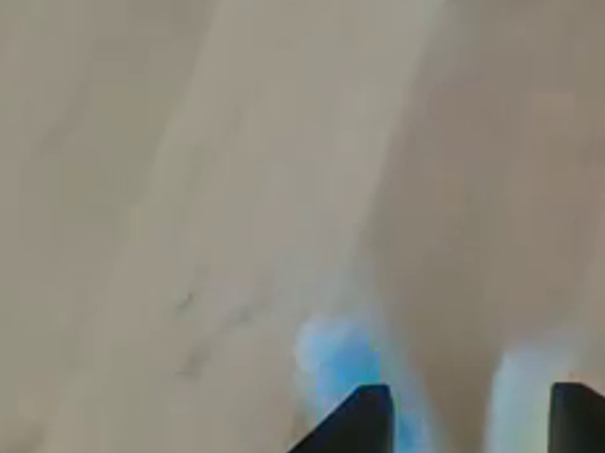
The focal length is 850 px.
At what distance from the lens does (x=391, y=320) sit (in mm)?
175

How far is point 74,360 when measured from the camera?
0.18 m

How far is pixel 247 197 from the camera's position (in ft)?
0.60

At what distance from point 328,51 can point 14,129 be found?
0.07m

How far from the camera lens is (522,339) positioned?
17.2cm

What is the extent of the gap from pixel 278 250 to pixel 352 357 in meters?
0.03

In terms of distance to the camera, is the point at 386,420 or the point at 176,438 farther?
the point at 176,438

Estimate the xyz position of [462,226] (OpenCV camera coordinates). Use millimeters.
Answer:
(34, 0, 177)

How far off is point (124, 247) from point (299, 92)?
4.9 centimetres

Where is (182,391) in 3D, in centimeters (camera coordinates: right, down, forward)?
(-2.4, 3.4, 17.5)

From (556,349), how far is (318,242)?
5.5cm

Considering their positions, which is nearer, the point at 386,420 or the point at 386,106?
the point at 386,420

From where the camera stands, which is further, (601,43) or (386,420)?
(601,43)

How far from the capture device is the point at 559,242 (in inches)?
6.90

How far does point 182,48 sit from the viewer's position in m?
0.19

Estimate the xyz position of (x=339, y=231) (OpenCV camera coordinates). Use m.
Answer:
(0.008, 0.001, 0.179)

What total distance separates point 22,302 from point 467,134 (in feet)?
0.33

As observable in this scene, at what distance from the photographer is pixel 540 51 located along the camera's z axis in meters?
0.18

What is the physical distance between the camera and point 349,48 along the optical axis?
18.6 centimetres

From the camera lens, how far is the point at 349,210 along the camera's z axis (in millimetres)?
180
